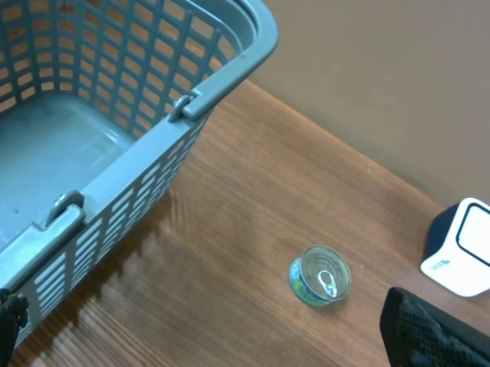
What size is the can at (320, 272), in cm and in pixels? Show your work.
Physical size ≈ 7.8 cm
Edges: (320, 246), (320, 306)
Apparent size = 306 - 246 = 60 px
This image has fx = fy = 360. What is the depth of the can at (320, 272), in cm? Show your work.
Depth = focal length * physical size / apparent size = 360 * 7.8 / 60 = 46.8 cm
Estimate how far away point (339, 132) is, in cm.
71.0
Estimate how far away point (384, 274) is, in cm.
54.4
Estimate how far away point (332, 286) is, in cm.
47.2
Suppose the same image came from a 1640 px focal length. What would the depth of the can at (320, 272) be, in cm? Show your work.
Depth = focal length * physical size / apparent size = 1640 * 7.8 / 60 = 213.2 cm
